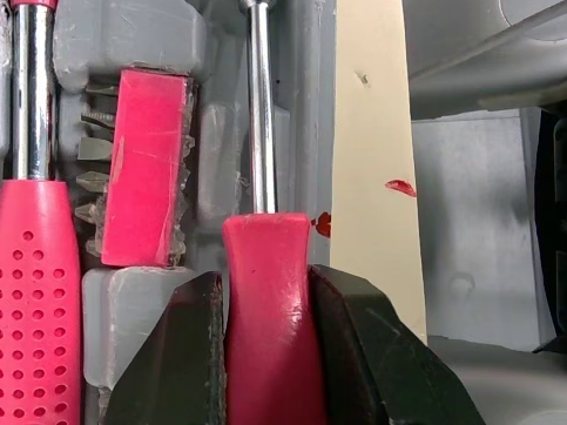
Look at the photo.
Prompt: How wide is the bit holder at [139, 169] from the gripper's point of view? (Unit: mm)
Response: 16mm

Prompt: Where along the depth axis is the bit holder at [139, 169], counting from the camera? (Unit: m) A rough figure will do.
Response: 0.10m

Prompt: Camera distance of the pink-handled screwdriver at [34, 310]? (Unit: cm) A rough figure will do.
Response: 10cm

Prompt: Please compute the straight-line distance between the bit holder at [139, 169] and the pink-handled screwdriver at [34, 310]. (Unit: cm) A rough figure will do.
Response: 4cm

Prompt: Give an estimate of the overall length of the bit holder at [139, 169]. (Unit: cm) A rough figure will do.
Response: 4cm

